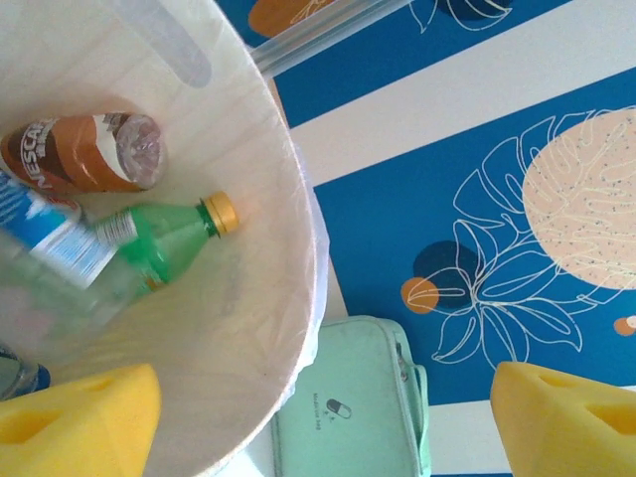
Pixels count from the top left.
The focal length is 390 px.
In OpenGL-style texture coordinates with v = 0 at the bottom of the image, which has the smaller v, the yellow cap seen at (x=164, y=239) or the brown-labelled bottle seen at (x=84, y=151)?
the yellow cap
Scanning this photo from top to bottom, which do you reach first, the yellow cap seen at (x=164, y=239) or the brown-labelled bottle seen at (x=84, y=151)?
the brown-labelled bottle
